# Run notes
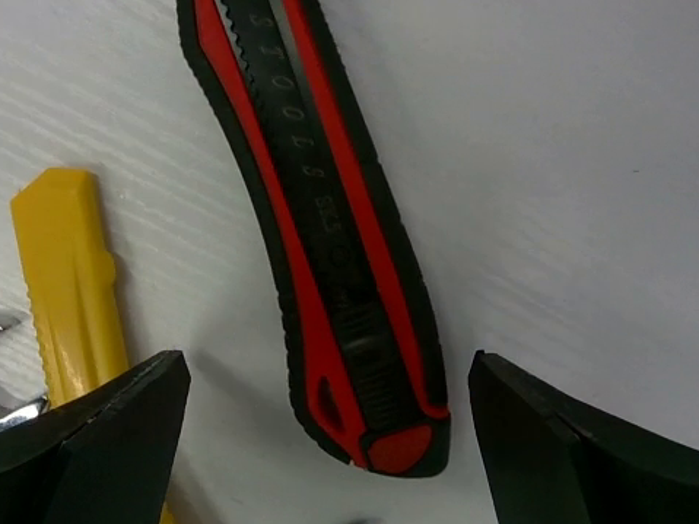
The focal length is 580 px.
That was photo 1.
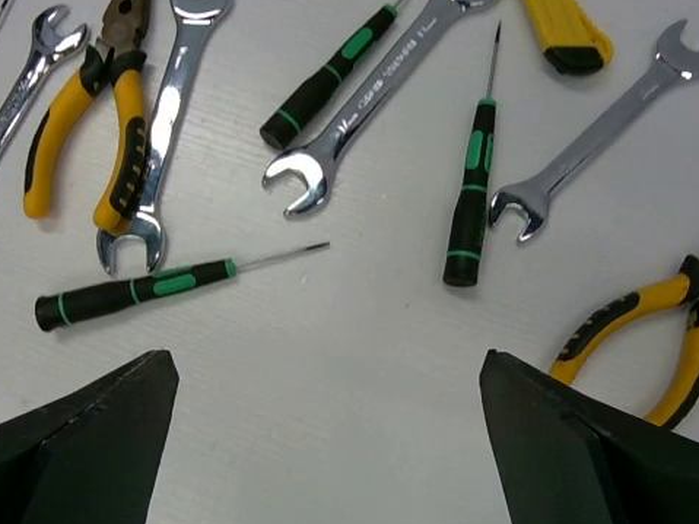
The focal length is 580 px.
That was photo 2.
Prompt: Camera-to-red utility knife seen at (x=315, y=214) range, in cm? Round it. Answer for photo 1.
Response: It's about 13 cm away.

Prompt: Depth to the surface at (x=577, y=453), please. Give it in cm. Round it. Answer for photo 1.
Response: Its depth is about 8 cm.

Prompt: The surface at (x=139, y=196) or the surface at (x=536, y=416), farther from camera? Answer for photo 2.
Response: The surface at (x=139, y=196).

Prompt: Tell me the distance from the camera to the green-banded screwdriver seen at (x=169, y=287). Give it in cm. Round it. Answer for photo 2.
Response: 28 cm from the camera.

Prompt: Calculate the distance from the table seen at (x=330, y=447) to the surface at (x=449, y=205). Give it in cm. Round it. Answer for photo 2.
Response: roughly 13 cm

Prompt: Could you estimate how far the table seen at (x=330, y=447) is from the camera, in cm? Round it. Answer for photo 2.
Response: The camera is 27 cm from the table seen at (x=330, y=447).

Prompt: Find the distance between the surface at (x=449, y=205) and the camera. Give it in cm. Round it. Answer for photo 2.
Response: That's 30 cm.

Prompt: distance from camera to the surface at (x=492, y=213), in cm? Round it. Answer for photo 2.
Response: Its depth is about 29 cm.

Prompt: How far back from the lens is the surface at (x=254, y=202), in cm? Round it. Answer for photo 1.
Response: The surface at (x=254, y=202) sits about 14 cm away.

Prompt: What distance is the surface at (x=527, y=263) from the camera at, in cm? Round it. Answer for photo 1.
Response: Close to 15 cm.

